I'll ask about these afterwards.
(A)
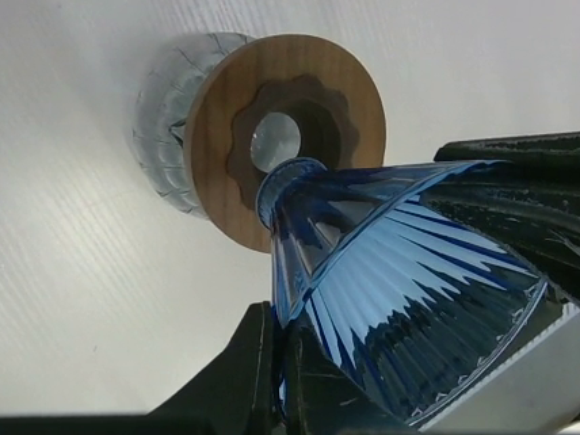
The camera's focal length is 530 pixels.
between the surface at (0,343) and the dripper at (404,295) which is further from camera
surface at (0,343)
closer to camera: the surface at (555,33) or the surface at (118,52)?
surface at (118,52)
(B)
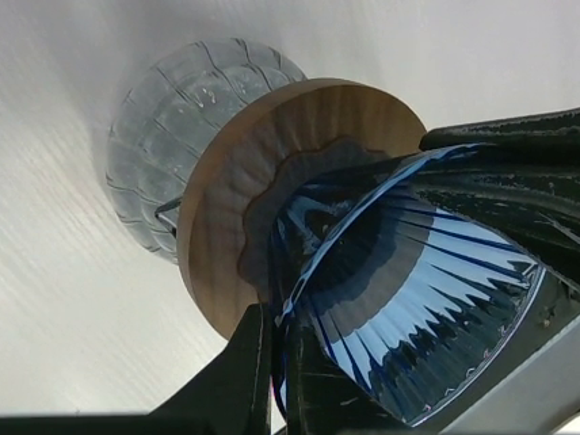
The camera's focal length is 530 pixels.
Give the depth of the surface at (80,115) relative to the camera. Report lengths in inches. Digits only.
9.0
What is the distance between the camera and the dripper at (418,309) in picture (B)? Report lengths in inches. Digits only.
7.3
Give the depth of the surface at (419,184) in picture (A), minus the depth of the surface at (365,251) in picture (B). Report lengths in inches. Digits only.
-2.4
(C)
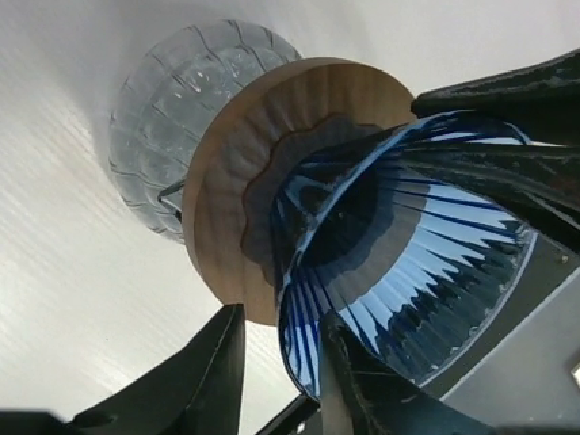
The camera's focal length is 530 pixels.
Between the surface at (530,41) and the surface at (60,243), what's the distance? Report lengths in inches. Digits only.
12.7
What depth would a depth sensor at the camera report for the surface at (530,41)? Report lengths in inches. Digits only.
14.4
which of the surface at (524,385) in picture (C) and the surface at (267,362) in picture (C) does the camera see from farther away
surface at (524,385) in picture (C)
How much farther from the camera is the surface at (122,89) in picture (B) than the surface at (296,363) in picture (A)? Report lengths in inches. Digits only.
5.2
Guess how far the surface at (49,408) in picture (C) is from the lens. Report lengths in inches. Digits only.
11.3
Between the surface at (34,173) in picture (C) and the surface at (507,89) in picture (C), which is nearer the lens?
surface at (507,89) in picture (C)
